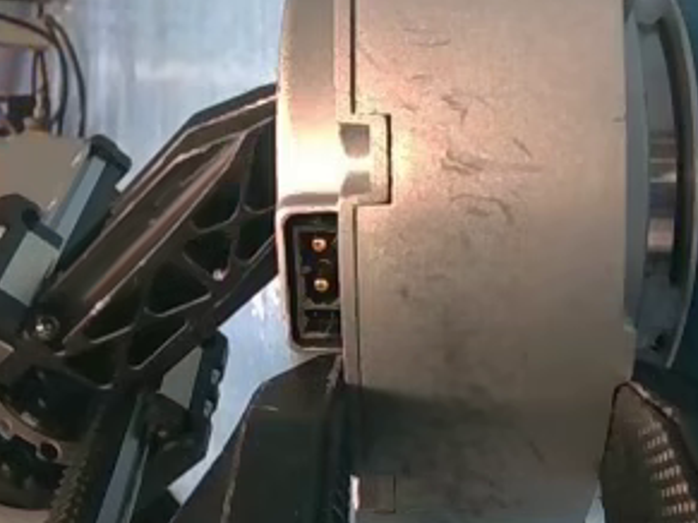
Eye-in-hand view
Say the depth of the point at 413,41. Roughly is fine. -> The camera is separated from the point at 413,41 by 9 centimeters.
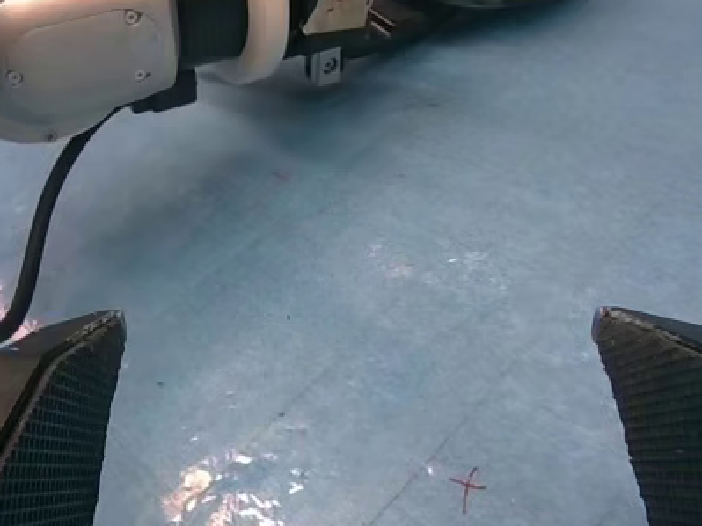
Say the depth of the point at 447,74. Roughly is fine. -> The camera is separated from the point at 447,74 by 28 centimeters.
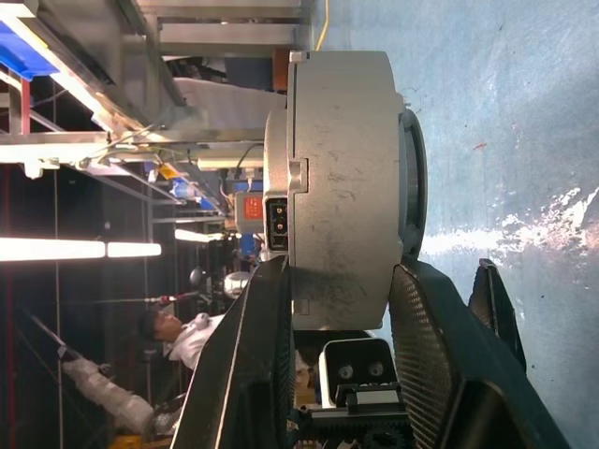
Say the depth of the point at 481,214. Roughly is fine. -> The camera is separated from the point at 481,214 by 22 centimeters.
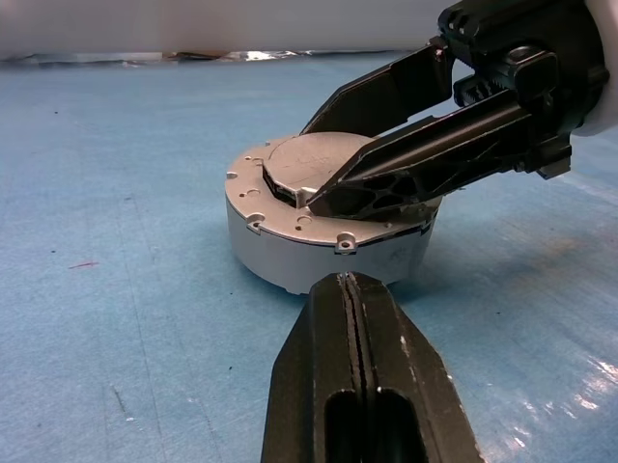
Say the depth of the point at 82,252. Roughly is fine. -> The camera is separated from the point at 82,252 by 17 centimeters.
